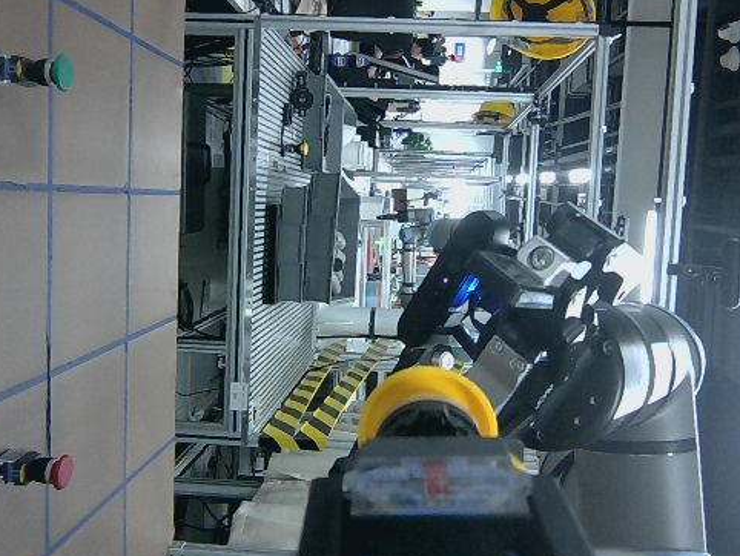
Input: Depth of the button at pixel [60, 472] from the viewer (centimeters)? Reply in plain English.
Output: In this image, the depth of the button at pixel [60, 472] is roughly 80.5 cm.
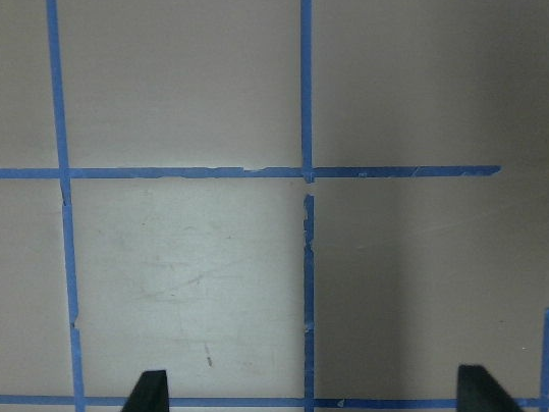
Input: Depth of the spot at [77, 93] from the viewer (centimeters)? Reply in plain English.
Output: In this image, the depth of the spot at [77, 93] is roughly 45.6 cm.
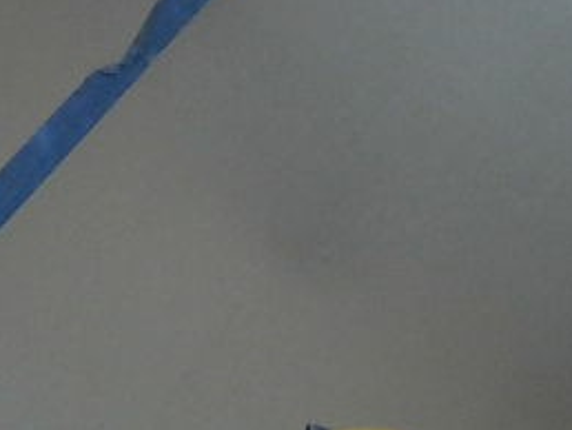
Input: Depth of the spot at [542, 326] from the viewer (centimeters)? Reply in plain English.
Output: In this image, the depth of the spot at [542, 326] is roughly 31.8 cm.
